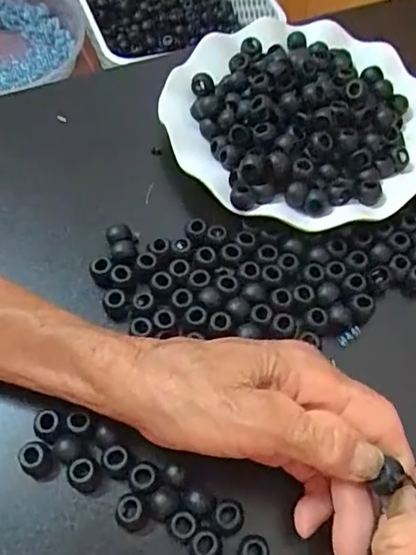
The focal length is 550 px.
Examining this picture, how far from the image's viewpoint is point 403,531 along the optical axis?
189mm

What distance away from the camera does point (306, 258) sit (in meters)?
0.328

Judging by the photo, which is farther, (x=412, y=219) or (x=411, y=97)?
(x=411, y=97)

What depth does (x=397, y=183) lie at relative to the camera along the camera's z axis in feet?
1.131

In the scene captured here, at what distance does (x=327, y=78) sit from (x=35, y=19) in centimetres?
56.6

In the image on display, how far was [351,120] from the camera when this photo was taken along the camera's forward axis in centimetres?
34.1

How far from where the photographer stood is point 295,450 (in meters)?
0.215

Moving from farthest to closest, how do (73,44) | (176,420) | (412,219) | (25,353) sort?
(73,44), (412,219), (25,353), (176,420)

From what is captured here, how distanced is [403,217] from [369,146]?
0.161 feet

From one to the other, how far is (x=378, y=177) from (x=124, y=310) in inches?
6.86

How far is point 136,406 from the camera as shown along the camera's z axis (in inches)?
8.96

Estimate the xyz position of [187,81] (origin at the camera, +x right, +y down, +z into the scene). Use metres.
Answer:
(-0.013, -0.128, 0.363)

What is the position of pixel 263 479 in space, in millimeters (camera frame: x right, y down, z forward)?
(28, 102, 280)

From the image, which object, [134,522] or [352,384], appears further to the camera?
[134,522]

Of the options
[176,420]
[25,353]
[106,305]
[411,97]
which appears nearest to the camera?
[176,420]

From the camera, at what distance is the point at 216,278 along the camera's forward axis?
318 mm

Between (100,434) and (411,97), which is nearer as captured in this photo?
(100,434)

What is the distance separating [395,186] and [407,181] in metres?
0.011

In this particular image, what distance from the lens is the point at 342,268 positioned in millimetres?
325

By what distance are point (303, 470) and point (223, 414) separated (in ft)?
0.226

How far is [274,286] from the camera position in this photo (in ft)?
1.042

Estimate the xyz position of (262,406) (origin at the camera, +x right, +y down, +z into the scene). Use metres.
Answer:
(0.021, 0.050, 0.214)

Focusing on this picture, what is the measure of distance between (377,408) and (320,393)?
0.082ft
